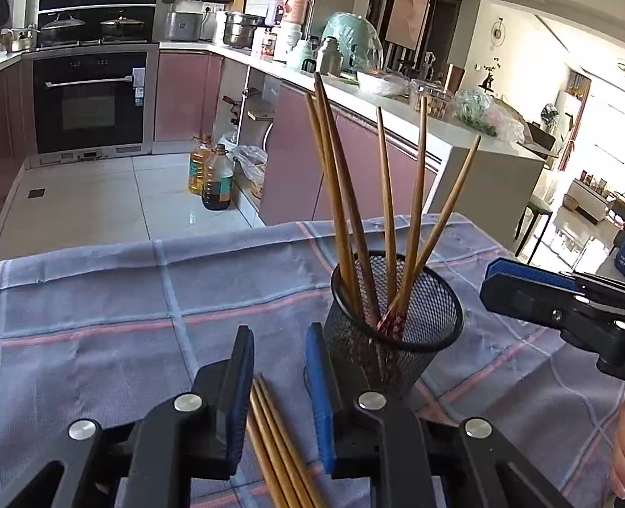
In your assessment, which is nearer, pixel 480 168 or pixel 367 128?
pixel 480 168

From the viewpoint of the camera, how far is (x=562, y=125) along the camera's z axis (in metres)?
4.781

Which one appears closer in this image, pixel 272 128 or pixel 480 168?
pixel 480 168

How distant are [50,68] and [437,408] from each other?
93.85 inches

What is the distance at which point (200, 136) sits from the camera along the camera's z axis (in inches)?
89.79

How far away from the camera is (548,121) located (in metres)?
4.871

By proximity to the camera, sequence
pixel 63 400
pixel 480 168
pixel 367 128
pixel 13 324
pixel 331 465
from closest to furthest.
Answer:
pixel 331 465 < pixel 63 400 < pixel 13 324 < pixel 480 168 < pixel 367 128

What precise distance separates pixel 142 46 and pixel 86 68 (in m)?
0.378

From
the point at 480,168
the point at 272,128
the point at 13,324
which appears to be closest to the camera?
the point at 13,324

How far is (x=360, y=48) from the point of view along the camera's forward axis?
1.470 m

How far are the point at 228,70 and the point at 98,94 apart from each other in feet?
2.820

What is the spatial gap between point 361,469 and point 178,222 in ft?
5.696

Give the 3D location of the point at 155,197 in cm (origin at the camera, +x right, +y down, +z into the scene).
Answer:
(-86.6, -31.1, 178.4)

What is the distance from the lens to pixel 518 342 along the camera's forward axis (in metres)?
0.337

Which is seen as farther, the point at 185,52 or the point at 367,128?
the point at 185,52

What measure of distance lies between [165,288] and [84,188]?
6.113 ft

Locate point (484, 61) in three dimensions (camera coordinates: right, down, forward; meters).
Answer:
(2.401, -2.558, 3.827)

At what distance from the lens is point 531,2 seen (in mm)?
2773

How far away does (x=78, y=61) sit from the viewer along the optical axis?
1527 mm

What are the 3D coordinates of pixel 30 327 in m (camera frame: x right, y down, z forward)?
(-0.227, 0.062, 0.212)

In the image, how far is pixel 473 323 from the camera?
349mm

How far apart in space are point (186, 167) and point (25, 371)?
2144mm

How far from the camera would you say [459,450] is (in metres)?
0.066
